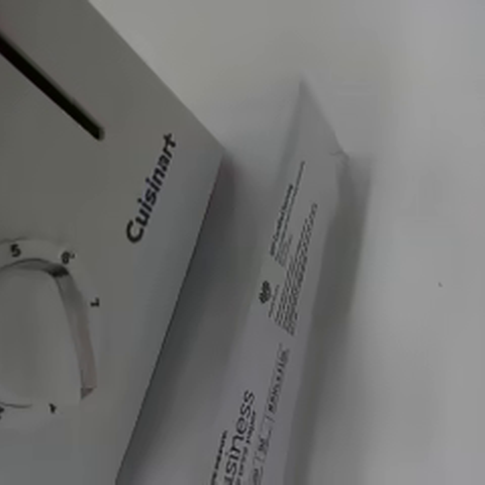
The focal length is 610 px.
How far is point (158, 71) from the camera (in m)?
0.422
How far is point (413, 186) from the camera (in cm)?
28.1
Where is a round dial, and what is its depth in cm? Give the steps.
Pixel: (23, 328)
Edges: (22, 241), (22, 427)
Apparent size = 427 - 241 = 186 px
True size: about 5.0 cm
Depth = focal length * true size / apparent size = 610 * 5.0 / 186 = 16.4 cm
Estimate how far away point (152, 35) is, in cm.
44.8
